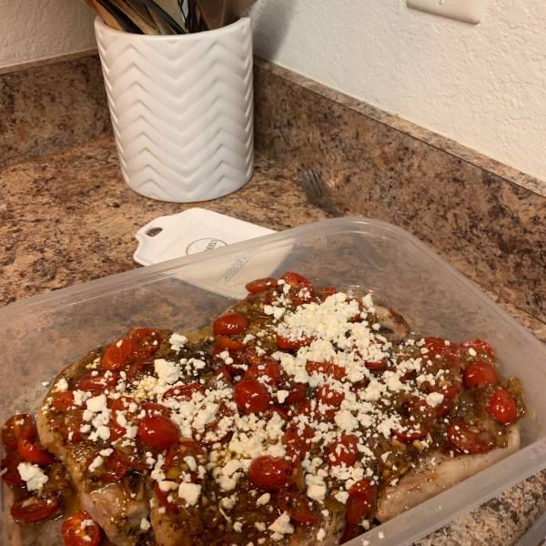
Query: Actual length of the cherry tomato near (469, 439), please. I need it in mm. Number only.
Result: 28
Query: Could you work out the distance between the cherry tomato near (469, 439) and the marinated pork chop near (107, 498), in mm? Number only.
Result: 212
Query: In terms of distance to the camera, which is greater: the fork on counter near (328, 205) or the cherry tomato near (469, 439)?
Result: fork on counter
